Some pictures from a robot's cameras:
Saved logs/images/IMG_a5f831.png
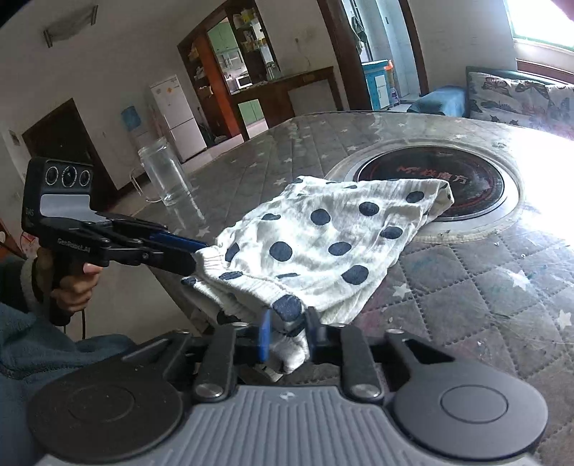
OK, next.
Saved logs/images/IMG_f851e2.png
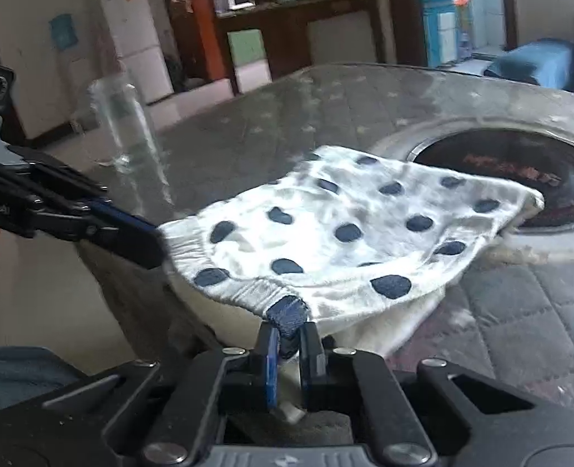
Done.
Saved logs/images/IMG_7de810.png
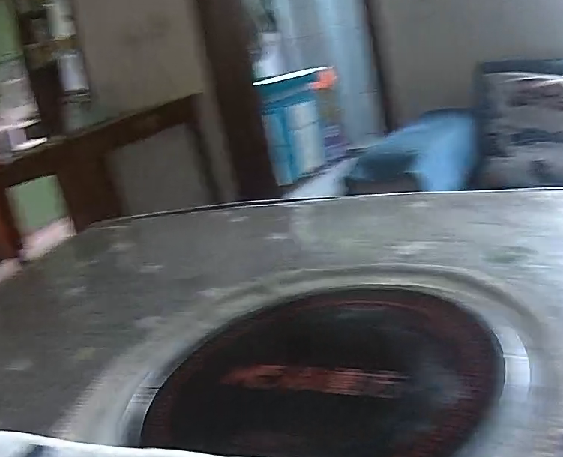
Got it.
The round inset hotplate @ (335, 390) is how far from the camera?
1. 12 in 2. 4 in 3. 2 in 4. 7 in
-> 1
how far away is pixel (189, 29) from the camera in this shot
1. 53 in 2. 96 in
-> 2
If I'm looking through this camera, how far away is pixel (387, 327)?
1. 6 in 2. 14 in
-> 2
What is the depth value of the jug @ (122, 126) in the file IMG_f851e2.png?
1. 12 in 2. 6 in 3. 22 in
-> 3
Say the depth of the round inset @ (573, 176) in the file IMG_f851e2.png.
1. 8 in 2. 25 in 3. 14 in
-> 3
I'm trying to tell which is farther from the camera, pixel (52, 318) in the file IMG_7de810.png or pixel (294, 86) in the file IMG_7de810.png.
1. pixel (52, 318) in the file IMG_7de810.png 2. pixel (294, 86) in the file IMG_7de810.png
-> 2
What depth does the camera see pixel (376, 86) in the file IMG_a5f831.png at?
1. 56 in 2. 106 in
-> 2
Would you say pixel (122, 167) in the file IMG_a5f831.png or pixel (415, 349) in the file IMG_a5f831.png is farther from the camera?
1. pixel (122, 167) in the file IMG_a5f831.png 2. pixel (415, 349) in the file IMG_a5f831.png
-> 1
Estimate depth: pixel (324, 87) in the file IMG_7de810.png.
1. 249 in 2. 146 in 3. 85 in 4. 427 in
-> 2
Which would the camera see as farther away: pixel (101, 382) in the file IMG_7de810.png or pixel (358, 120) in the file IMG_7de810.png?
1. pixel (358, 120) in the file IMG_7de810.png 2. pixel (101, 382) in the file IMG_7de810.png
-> 1
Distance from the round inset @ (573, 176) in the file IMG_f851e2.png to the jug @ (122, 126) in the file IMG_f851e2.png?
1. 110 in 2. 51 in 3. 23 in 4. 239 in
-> 3
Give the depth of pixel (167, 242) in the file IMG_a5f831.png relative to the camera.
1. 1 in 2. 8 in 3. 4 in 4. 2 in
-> 2
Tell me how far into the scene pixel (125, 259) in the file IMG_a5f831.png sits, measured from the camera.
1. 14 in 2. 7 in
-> 2
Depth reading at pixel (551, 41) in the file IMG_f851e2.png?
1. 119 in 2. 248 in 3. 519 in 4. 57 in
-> 4
